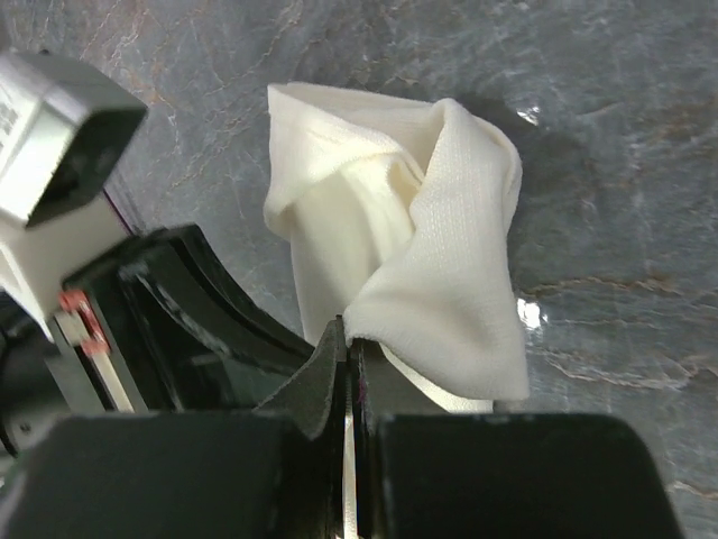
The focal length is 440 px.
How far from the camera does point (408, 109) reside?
14.3 cm

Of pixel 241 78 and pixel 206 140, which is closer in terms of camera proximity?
pixel 241 78

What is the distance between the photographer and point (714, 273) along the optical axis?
111mm

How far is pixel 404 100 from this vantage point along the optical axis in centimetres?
14.7

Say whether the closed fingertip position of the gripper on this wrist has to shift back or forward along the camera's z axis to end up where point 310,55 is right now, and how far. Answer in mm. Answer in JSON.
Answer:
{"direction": "forward", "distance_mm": 24}

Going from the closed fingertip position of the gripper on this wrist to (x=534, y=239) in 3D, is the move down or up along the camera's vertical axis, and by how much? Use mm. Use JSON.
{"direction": "up", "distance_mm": 30}

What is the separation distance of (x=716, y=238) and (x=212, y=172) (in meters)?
0.223

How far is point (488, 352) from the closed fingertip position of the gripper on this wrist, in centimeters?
4.5

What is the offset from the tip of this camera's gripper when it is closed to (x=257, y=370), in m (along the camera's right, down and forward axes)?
(-0.033, 0.014, 0.005)

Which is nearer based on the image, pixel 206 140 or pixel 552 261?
pixel 552 261

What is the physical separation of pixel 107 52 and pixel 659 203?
314 millimetres

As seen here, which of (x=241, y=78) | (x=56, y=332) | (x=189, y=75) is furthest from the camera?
(x=189, y=75)

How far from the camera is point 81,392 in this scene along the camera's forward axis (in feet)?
0.434

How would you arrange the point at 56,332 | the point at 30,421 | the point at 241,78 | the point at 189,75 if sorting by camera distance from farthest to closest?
1. the point at 189,75
2. the point at 241,78
3. the point at 30,421
4. the point at 56,332

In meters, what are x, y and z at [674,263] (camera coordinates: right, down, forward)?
(0.085, -0.002, 0.116)

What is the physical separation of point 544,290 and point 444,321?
0.038 meters

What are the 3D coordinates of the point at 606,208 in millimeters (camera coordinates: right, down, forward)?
(70, -17, 123)

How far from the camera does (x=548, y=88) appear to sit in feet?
0.401

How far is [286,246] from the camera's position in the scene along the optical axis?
0.727ft

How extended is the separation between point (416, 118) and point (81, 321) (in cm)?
11.9

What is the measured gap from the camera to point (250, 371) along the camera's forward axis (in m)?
0.156

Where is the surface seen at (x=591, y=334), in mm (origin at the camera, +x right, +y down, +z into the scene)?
(74, 20, 137)

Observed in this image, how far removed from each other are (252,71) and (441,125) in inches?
4.11

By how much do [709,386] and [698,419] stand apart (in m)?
0.012

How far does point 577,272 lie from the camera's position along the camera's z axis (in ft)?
0.438

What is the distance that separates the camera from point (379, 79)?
15.6 cm

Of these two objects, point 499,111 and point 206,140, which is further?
point 206,140
